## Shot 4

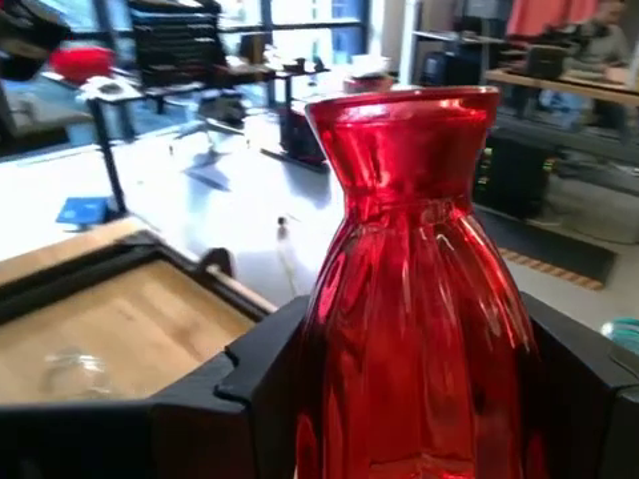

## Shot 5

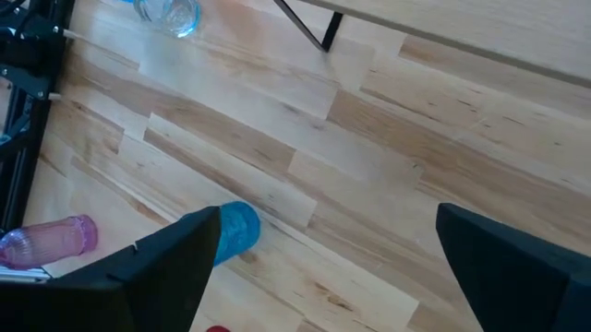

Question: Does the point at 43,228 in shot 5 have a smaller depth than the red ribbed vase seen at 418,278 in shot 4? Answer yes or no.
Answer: no

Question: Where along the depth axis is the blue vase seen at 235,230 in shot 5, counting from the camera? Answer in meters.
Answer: 0.33 m

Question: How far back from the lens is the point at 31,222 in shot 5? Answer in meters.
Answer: 0.55 m

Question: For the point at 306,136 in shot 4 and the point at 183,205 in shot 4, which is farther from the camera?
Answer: the point at 306,136 in shot 4

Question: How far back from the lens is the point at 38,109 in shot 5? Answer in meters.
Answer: 0.50 m

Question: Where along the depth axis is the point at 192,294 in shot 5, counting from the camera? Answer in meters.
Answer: 0.08 m

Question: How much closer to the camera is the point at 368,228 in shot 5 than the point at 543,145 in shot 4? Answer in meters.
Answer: 2.25 m

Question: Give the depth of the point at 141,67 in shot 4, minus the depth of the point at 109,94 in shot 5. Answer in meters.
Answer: 1.66 m

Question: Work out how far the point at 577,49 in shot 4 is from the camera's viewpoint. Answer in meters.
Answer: 2.79 m

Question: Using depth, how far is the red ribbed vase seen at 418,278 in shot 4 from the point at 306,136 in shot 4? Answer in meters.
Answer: 3.42 m

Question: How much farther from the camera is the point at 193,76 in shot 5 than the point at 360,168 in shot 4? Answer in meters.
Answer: 0.32 m

